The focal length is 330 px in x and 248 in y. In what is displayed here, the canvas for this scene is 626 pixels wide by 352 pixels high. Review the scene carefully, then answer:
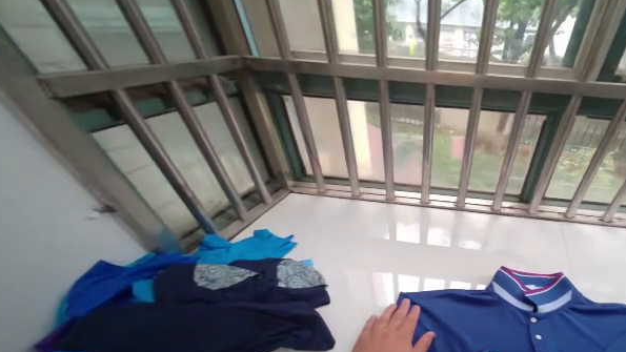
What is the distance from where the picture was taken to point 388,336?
46.5cm

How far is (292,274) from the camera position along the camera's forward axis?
26.33 inches

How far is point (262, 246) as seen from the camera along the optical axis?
0.781 meters

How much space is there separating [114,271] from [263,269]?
0.675ft

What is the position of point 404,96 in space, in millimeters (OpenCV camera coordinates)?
(207, -244, 781)

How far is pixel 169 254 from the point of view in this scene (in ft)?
2.363

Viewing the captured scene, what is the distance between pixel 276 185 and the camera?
1.077 m

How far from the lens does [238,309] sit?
565 mm

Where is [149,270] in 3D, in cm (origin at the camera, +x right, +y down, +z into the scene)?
(-24.8, 21.0, 64.4)

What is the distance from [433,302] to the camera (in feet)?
1.764

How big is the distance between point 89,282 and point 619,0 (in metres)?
1.018

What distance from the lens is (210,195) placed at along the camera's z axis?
0.890 metres

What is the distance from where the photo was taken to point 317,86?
3.073 ft

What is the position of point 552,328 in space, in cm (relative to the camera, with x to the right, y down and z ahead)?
(38.7, 34.0, 41.5)
